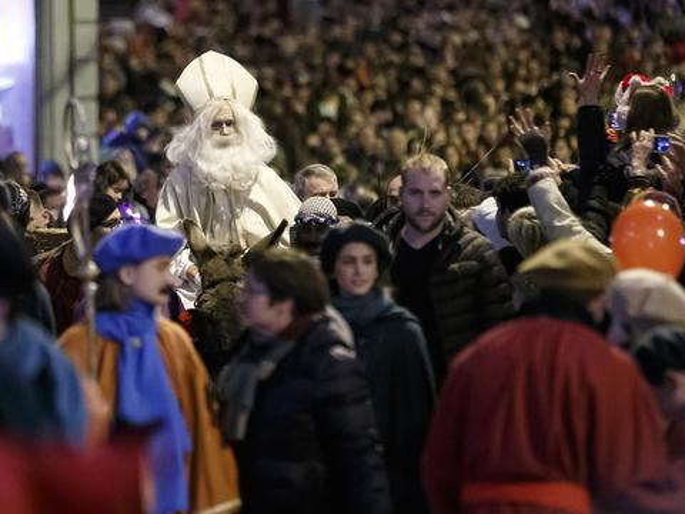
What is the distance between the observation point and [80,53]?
2614 cm

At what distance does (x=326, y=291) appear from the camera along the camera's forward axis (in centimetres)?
996

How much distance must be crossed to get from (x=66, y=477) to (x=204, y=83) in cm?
822

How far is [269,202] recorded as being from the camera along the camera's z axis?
14.3 meters

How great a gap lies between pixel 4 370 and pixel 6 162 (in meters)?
14.3

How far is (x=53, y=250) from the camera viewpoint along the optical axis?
1364 centimetres

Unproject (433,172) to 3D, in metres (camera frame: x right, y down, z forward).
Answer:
(0.38, -0.36, 11.68)

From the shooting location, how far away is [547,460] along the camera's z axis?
8485 millimetres

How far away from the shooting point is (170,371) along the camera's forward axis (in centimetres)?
999

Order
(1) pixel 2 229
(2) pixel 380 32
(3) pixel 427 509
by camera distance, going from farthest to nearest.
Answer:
1. (2) pixel 380 32
2. (3) pixel 427 509
3. (1) pixel 2 229

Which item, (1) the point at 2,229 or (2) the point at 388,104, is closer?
(1) the point at 2,229

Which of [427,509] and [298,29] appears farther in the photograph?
[298,29]

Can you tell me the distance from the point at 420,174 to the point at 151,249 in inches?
74.5

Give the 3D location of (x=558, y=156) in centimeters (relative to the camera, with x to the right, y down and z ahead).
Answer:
(143, -66, 1823)

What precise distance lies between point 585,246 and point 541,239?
128 inches

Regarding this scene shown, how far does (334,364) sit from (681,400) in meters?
1.37

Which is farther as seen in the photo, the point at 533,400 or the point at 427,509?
the point at 427,509

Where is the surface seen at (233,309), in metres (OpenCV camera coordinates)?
(-0.50, 0.24, 12.68)

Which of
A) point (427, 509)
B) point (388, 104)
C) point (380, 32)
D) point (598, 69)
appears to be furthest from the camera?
point (380, 32)

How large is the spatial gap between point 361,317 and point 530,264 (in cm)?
195

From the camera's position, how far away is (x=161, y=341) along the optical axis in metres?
10.0

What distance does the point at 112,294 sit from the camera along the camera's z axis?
33.0ft

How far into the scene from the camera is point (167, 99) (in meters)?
30.2
